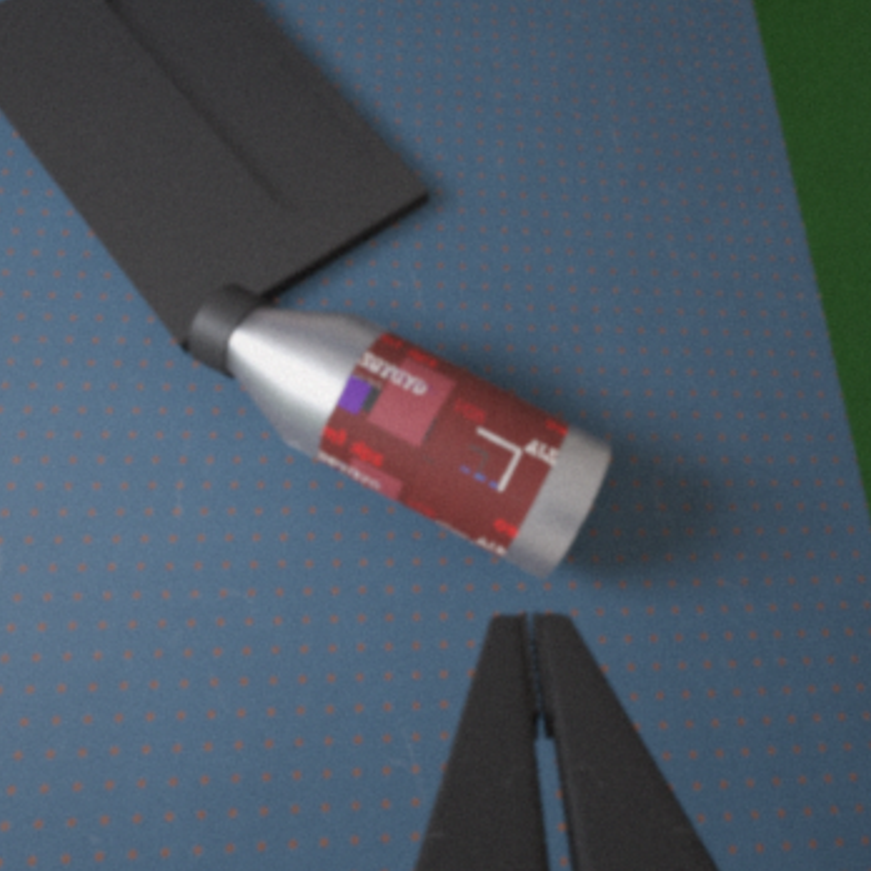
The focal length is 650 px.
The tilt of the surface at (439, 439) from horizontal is 16 deg.
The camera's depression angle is 73 deg.
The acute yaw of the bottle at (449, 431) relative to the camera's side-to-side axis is 28 deg.
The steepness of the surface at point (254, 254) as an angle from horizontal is 0 deg.
